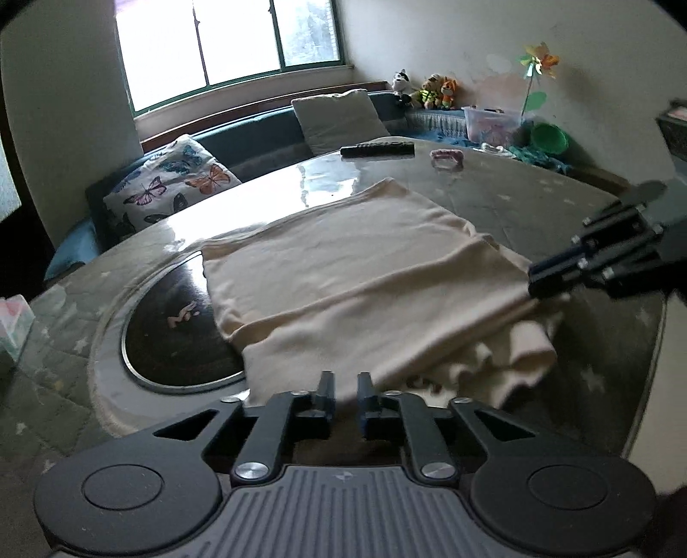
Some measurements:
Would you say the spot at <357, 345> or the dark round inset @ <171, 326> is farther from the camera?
dark round inset @ <171, 326>
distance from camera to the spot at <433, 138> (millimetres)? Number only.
1903
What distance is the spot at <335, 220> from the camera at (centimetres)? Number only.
38.5
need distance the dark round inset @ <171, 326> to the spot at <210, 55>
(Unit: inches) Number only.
108.3
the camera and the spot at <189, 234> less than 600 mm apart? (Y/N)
Y
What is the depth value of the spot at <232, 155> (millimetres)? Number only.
1660
